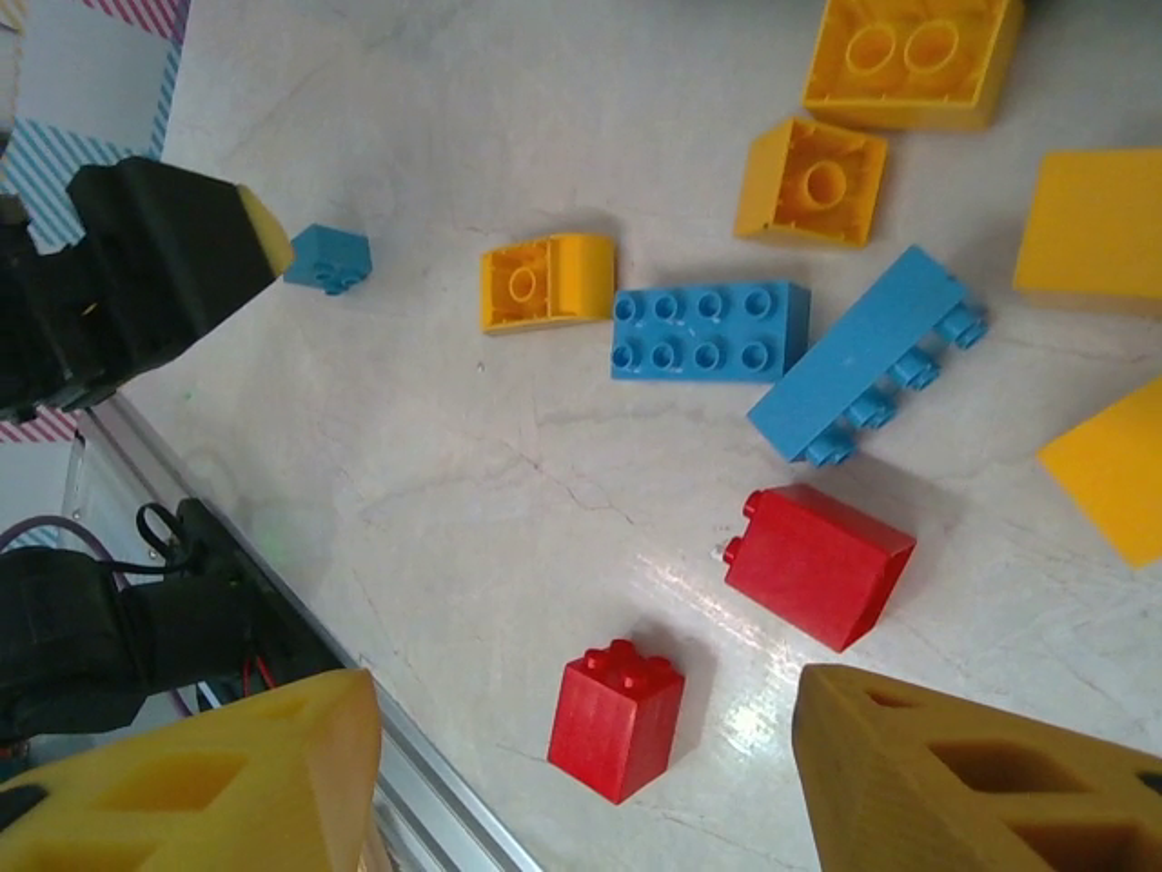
After turning this image 90 degrees to the left, is the blue brick located at (877, 353) in the bottom or top half?
Top.

Is the blue brick located at (877, 353) closer to the image's left edge than to its right edge?
No.

